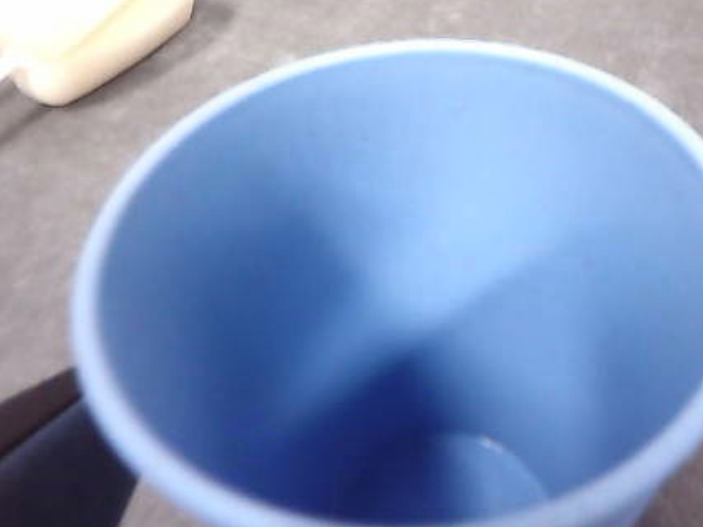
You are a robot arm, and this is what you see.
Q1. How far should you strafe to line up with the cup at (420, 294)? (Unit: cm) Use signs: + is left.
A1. +0.3

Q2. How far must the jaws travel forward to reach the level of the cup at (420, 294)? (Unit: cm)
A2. 1.9

